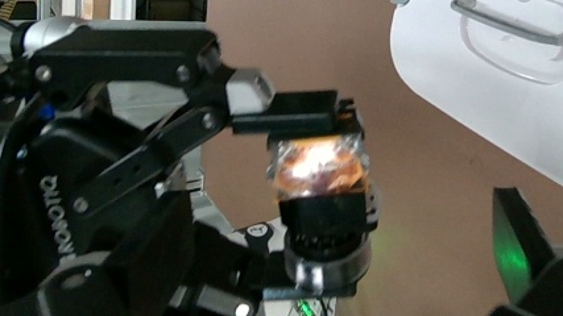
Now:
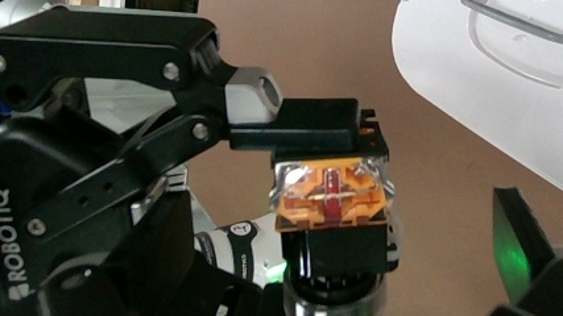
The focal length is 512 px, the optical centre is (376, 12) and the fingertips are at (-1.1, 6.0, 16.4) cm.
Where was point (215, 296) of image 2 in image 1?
[228, 263]
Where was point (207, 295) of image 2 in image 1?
[221, 261]
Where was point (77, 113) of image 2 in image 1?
[105, 113]
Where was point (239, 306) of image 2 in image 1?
[249, 269]
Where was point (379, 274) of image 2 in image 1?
[363, 234]
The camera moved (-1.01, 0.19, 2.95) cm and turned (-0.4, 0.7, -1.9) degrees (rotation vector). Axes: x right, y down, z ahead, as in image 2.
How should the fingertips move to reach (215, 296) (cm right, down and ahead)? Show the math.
Match in image 1: (228, 263)
Lens distortion: small
Without the rotation = (228, 263) rotated by (0.4, -0.7, 1.9) degrees = (214, 254)
Shift in y = 254 - 296 = -42 px
Pixels from centre = 254 - 12 = 242 px
Depth = (focal length × move down - pixels from centre × move ahead) / shift = (512 × 0.19 - 242 × 2.95) / (-42) = (97.28 - 713.9) / (-42) = -616.62 / (-42) = 14.7 cm
Right of the camera ≈ -4.7 cm
Down from the camera ≈ 8.3 cm
Offset = (right, down, depth) - fingertips = (-4.7, 8.3, 14.7) - (-1.1, 6.0, 16.4) = (-3.6, 2.3, -1.7) cm
If I closed now, would that point be between the fingertips? no
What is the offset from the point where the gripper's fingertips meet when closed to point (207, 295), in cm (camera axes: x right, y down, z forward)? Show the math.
Match in image 1: (221, 261)
Lens distortion: small
Without the rotation = (221, 261) rotated by (0.4, -0.7, 1.9) degrees = (207, 252)
Shift in y = 252 - 295 = -43 px
Pixels from centre = 252 - 12 = 240 px
Depth = (focal length × move down - pixels from centre × move ahead) / shift = (512 × 0.19 - 240 × 2.95) / (-43) = (97.28 - 708) / (-43) = -610.72 / (-43) = 14.2 cm
Right of the camera ≈ -4.7 cm
Down from the camera ≈ 8.0 cm
Offset = (right, down, depth) - fingertips = (-4.7, 8.0, 14.2) - (-1.1, 6.0, 16.4) = (-3.6, 2.0, -2.2) cm
If I closed now, would that point be between the fingertips? maybe
